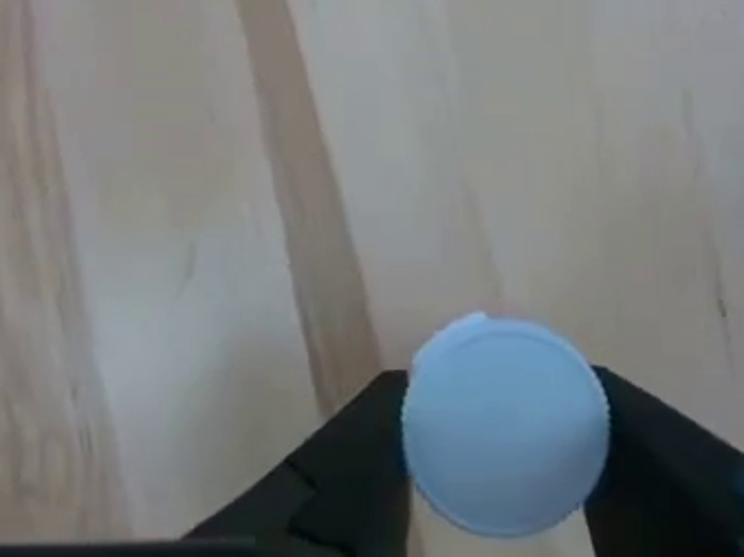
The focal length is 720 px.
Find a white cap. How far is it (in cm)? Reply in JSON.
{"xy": [505, 401], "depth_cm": 8.8}
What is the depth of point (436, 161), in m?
0.153
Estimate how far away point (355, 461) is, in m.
0.075
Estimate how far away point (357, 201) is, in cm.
15.3
